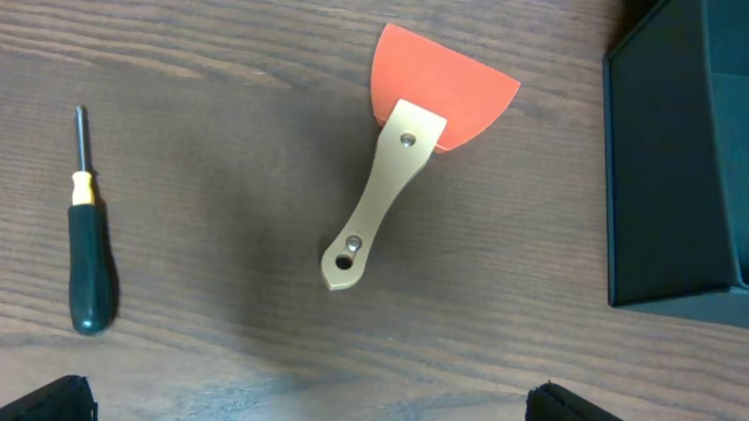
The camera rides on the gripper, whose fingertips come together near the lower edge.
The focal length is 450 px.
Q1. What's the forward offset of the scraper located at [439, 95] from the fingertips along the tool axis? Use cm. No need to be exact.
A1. 24 cm

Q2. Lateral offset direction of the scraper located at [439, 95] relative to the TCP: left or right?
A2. right

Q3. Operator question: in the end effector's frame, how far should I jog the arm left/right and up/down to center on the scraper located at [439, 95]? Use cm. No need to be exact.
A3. right by 8 cm; up by 3 cm

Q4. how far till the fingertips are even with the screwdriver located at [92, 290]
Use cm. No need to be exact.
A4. 14 cm

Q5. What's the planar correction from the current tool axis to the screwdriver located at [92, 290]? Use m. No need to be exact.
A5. left by 0.12 m; down by 0.06 m

